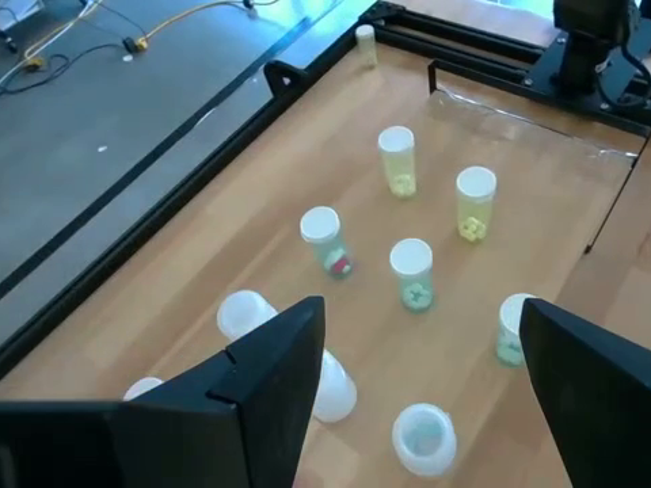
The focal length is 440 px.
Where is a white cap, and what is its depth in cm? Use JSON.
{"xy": [410, 252], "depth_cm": 27.5}
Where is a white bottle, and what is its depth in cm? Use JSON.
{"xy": [338, 391], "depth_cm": 26.1}
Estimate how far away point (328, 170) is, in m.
0.599
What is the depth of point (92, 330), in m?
0.512
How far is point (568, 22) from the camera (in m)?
0.529
